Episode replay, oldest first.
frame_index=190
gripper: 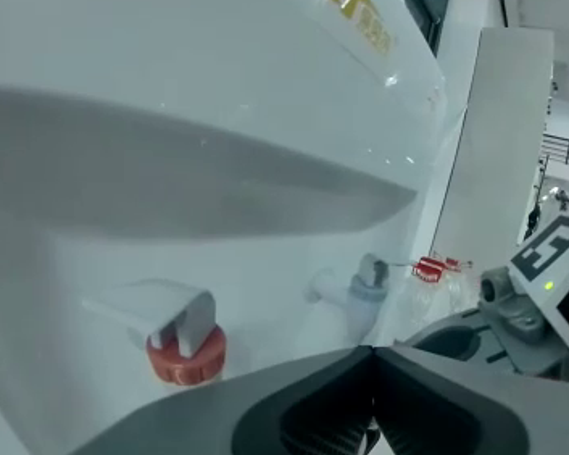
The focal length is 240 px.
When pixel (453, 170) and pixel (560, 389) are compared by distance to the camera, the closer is pixel (560, 389).
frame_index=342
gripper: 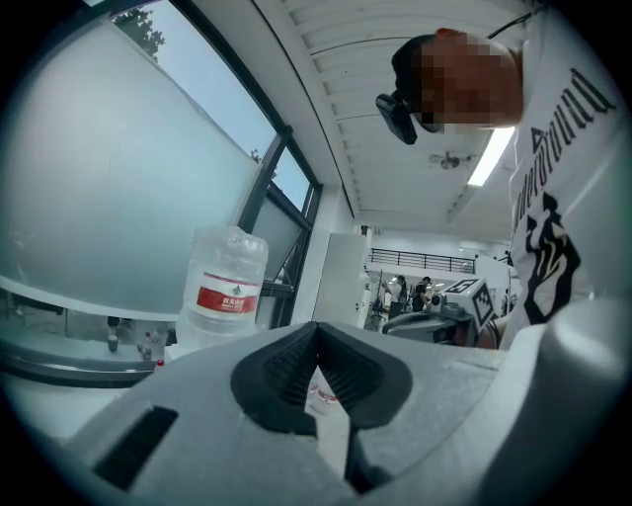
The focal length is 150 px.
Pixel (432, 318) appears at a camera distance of 8 in.
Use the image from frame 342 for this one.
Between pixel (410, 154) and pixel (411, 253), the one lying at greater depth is pixel (411, 253).
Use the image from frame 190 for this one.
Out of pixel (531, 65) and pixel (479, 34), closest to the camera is pixel (531, 65).
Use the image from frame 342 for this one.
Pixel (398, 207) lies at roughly 100 in from the camera.
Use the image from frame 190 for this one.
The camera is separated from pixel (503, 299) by 4 in.
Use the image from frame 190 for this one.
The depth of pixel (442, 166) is 42 in.
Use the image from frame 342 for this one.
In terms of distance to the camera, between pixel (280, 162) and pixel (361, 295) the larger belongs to pixel (361, 295).
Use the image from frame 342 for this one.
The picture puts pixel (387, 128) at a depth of 49 in.
